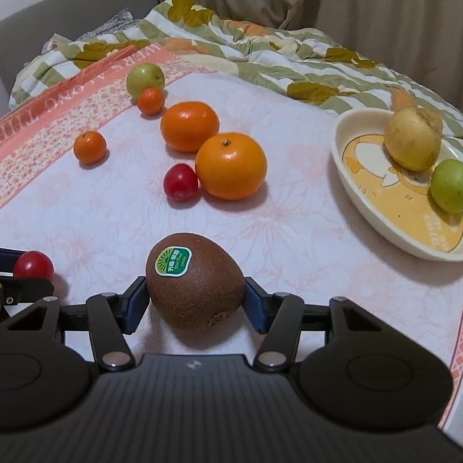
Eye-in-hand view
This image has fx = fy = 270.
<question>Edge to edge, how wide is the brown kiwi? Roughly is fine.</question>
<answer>About 46 mm across.</answer>
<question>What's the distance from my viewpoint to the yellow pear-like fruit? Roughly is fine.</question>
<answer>It's about 187 mm away.</answer>
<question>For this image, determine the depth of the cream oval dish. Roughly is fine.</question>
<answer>Roughly 168 mm from the viewpoint.</answer>
